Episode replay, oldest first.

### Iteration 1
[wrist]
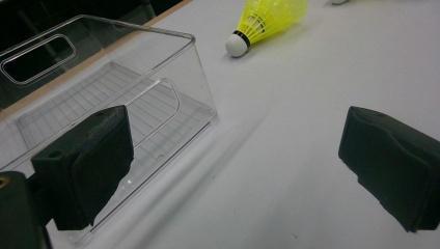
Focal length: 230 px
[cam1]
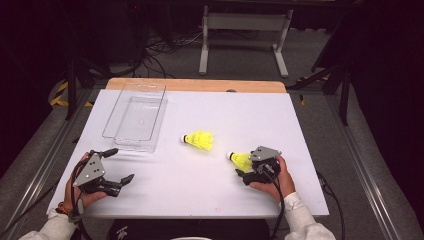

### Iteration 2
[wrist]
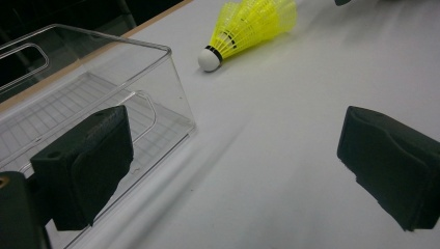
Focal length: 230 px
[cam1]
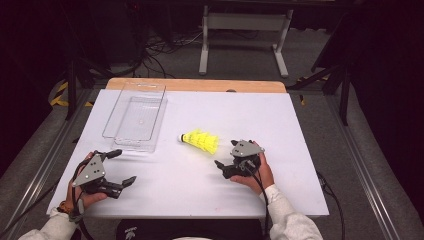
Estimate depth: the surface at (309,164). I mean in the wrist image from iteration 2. about 16.2 centimetres
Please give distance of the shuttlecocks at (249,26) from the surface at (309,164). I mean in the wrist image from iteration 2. about 19.2 centimetres
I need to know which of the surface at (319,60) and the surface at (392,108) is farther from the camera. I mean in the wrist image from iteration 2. the surface at (319,60)
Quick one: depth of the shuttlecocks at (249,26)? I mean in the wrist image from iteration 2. about 27.9 centimetres
